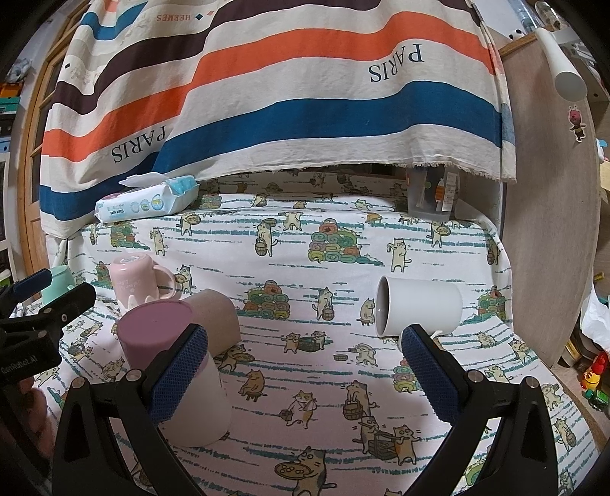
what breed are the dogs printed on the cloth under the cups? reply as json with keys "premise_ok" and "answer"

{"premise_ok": false, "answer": "the animals printed on the cloth are cats, not dogs"}

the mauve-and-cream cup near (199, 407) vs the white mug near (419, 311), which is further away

the white mug

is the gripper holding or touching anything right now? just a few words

nothing, the jaws are open

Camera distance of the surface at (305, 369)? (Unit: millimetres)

~237 millimetres

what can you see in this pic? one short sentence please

there are several cups and mugs, a pack of wipes, a cat-print cloth, a striped cloth with writing on it, and an open black gripper.

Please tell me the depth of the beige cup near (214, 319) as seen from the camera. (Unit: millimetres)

~235 millimetres

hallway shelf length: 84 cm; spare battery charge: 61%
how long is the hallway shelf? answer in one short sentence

the hallway shelf is 84 cm long.

